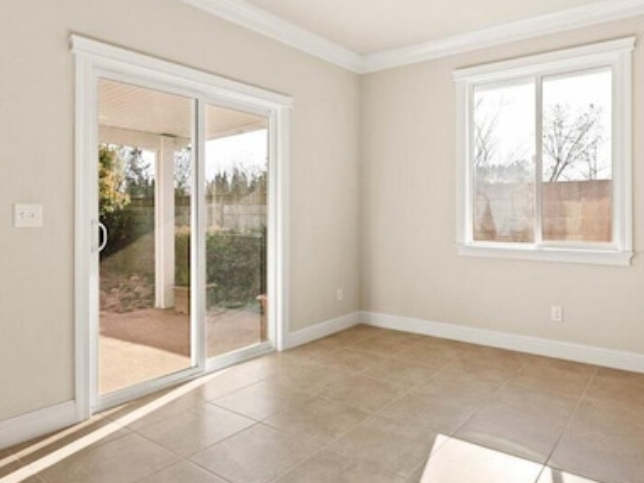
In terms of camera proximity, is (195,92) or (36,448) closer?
(36,448)

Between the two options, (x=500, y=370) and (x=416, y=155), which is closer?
(x=500, y=370)

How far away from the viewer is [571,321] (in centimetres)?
382

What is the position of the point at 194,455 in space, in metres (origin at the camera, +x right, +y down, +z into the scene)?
(-0.64, 1.09, 2.57)

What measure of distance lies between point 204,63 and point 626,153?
3325mm

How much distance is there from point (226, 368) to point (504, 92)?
11.3ft

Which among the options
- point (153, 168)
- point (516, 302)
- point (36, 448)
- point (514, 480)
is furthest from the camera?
point (516, 302)

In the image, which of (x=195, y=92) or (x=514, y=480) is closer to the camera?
(x=514, y=480)

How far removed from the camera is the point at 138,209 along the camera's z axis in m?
3.30

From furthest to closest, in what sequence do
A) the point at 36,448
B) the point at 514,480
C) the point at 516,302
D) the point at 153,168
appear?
the point at 516,302, the point at 153,168, the point at 36,448, the point at 514,480

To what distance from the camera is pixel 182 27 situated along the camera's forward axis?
134 inches

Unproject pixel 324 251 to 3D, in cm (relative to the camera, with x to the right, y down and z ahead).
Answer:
(5, 9, 477)

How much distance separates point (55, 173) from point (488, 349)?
359 cm

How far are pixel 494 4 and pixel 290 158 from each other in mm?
2148

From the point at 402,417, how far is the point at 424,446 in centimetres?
36

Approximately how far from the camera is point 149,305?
3.44 metres

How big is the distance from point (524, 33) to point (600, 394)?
117 inches

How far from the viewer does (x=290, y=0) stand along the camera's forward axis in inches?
144

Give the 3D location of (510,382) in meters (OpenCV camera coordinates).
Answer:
(1.39, 1.02, 3.41)

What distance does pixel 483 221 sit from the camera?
436cm

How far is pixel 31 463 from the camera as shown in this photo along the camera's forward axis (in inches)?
100

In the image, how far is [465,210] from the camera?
4.40 m

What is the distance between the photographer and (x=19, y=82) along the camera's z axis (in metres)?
2.67
